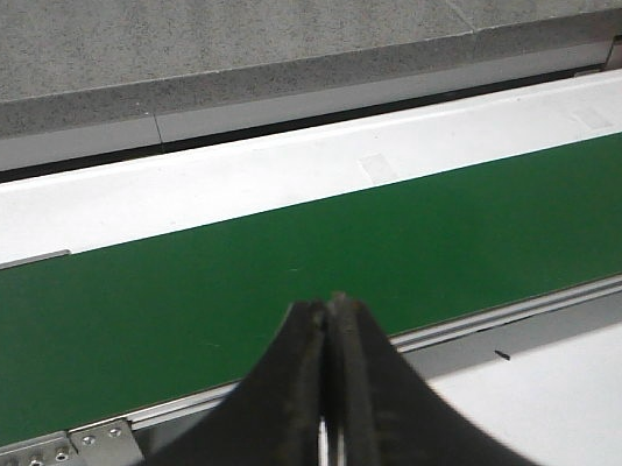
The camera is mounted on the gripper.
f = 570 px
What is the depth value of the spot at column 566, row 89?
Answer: Around 72 centimeters.
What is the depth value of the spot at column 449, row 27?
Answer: Around 64 centimeters.
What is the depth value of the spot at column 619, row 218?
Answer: Around 46 centimeters.
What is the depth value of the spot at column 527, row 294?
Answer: Around 41 centimeters.
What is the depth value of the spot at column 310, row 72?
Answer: Around 62 centimeters.
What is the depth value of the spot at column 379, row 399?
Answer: Around 8 centimeters.
